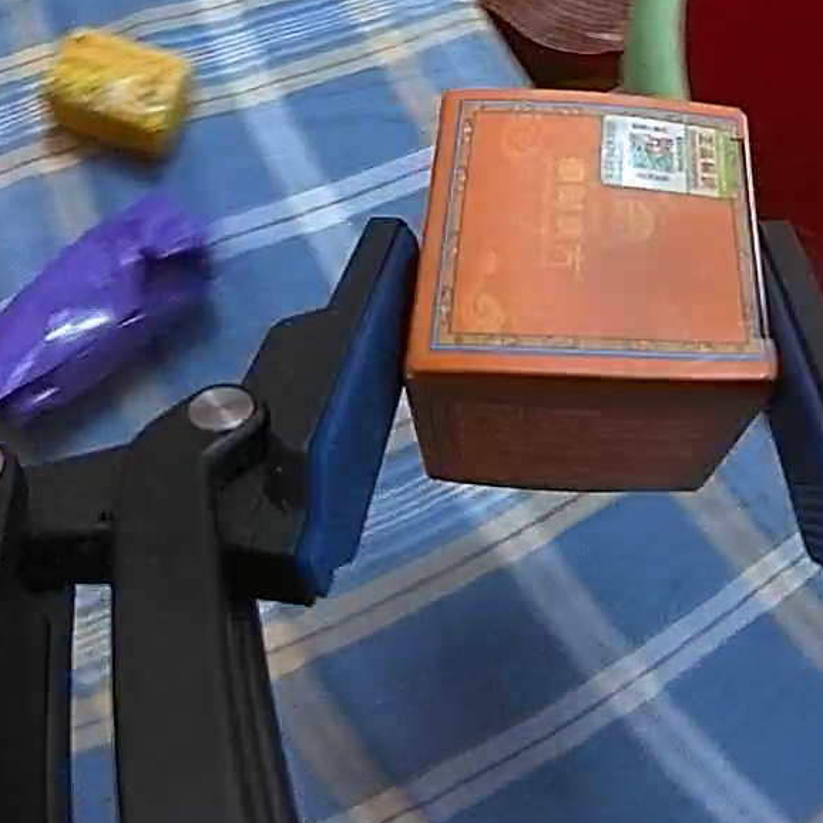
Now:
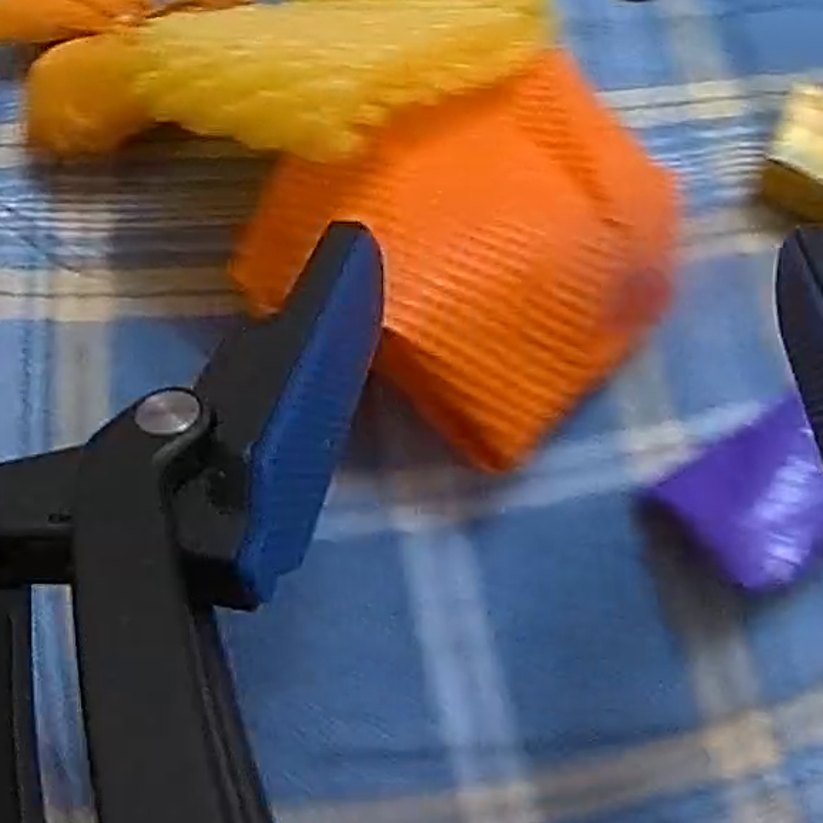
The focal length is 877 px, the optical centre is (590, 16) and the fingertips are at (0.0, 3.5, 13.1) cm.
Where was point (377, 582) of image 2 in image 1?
out of view
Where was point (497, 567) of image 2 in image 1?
out of view
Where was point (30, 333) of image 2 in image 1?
out of view
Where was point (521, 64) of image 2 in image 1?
out of view
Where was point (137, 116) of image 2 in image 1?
out of view
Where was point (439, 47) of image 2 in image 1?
out of view
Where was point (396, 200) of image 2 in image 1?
out of view
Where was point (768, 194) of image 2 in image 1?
[63, 125]
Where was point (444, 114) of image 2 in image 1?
out of view
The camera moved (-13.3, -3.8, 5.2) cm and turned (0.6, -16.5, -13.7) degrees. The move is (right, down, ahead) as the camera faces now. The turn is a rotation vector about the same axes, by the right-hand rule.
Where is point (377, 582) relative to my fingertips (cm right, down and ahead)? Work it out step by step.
Same point in image 1: out of view, so can't triangulate
Estimated depth ≈ 13.3 cm
Right of the camera ≈ -3.9 cm
Down from the camera ≈ 10.4 cm
Offset = (right, down, depth) - fingertips = (-3.9, 10.4, 13.3) - (0.0, 3.5, 13.1) = (-3.9, 6.9, 0.2) cm
Between the fingers? no
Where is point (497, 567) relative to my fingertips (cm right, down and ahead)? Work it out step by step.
Same point in image 1: out of view, so can't triangulate
Estimated depth ≈ 14.0 cm
Right of the camera ≈ -1.7 cm
Down from the camera ≈ 10.3 cm
Offset = (right, down, depth) - fingertips = (-1.7, 10.3, 14.0) - (0.0, 3.5, 13.1) = (-1.7, 6.8, 0.9) cm
Between the fingers? no
